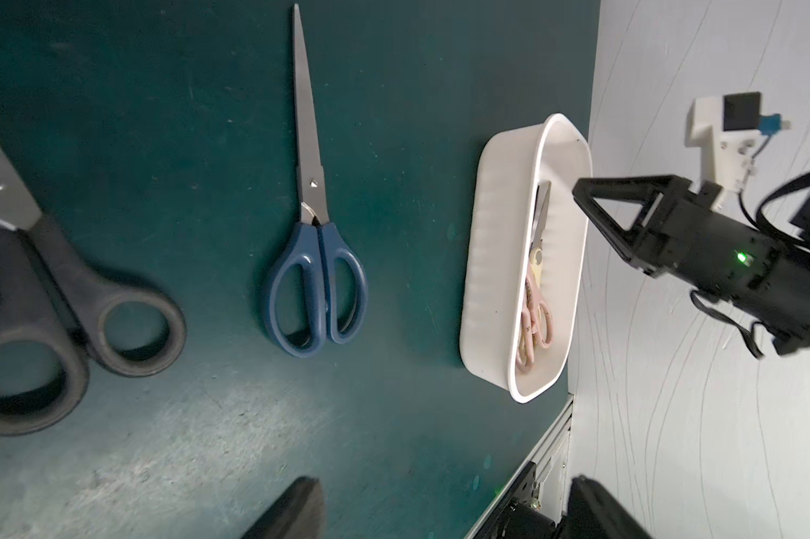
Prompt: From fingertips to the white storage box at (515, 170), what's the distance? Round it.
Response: ~26 cm

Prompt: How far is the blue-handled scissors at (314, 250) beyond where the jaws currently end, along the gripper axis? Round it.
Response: ~12 cm

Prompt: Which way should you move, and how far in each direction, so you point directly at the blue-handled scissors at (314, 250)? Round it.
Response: Left 7 cm, up 2 cm

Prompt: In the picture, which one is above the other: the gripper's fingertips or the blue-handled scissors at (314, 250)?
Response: The blue-handled scissors at (314, 250)

